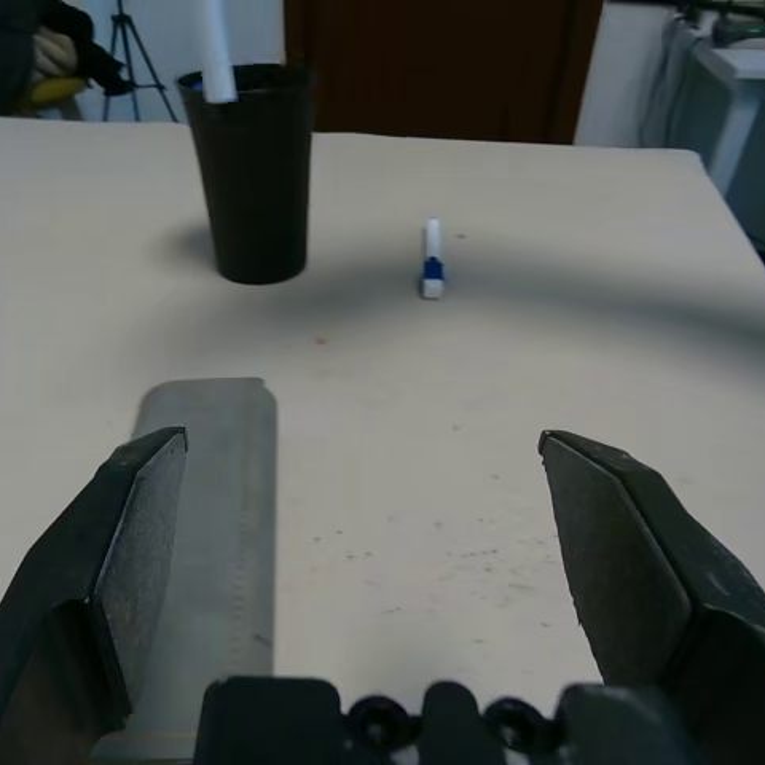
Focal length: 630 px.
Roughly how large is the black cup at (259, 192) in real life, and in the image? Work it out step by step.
Real size ≈ 13.3 cm
Edge pixels: (241, 65), (273, 283)
Size in the image = √((273 - 241)² + (283 - 65)²) = 220 px
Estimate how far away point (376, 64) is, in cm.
180.0
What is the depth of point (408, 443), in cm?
26.6
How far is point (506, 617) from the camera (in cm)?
19.7
